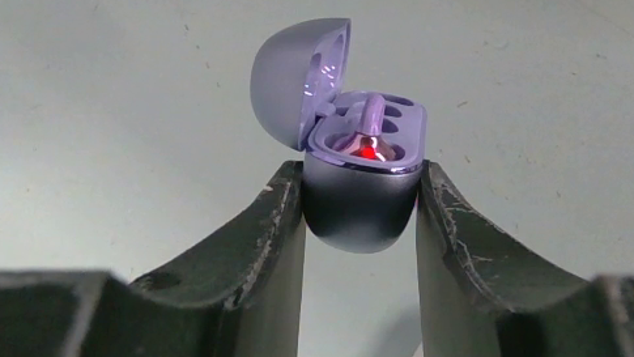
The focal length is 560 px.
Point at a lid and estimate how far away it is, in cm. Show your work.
Position in the image: (297, 76)
Opposite edges: (252, 68), (340, 88)
Size in pixels = sqrt((340 - 252)**2 + (88 - 68)**2) = 90 px
Real size ~ 2.1 cm
Distance = focal length * real size / size in pixels = 560 * 2.1 / 90 = 13.1 cm
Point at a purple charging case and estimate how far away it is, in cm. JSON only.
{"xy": [358, 191], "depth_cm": 11.9}
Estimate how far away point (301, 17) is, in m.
0.383
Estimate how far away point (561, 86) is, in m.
0.387
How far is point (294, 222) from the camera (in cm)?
11.1
